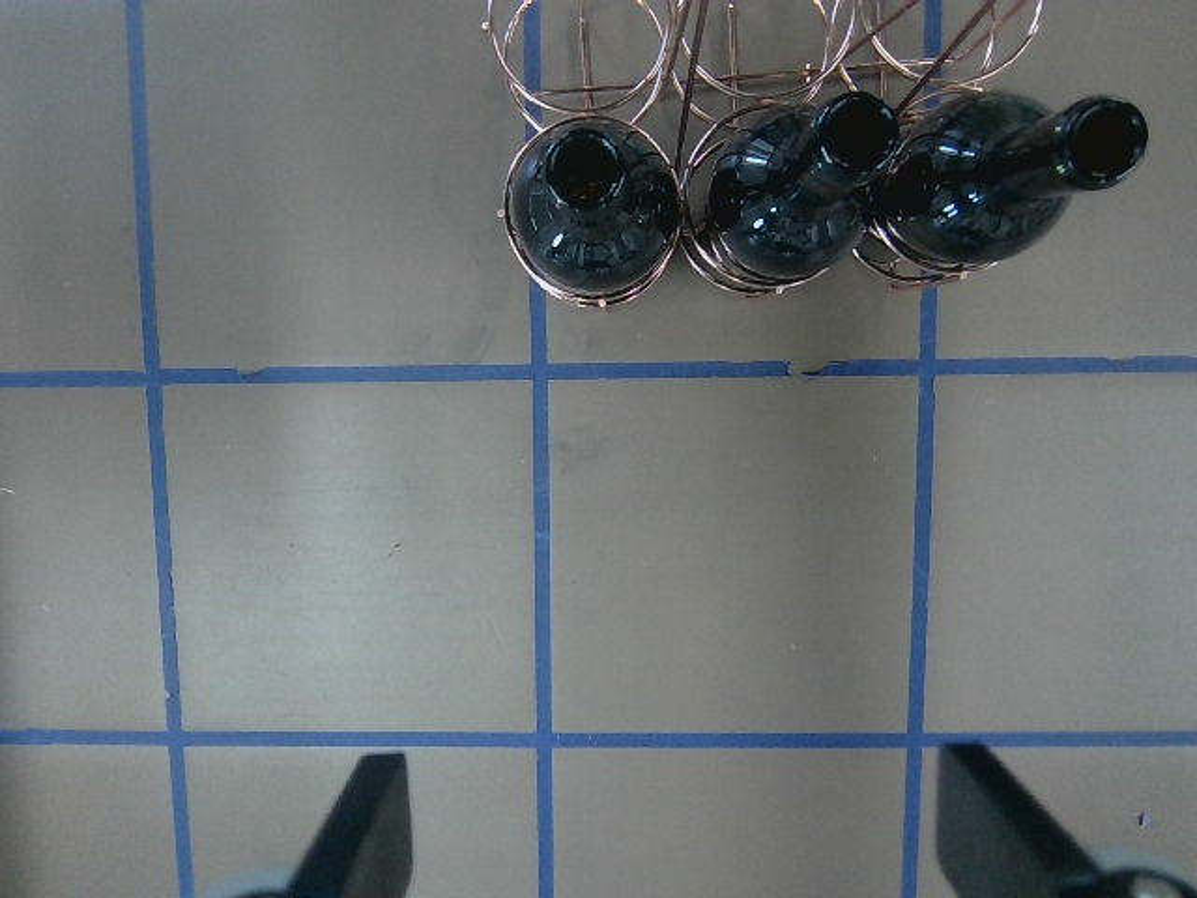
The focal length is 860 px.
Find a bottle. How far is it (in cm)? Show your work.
Position in the image: (982, 176)
Opposite edges: (957, 99), (1048, 227)
Span in pixels = √((1048 - 957)² + (227 - 99)²) = 157 px
Physical span ≈ 6.8 cm
Distance from the camera = focal length × physical span / span in pixels = 860 × 6.8 / 157 = 37.2 cm
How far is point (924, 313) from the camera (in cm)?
52.6
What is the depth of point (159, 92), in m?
0.526
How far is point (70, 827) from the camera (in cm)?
58.1
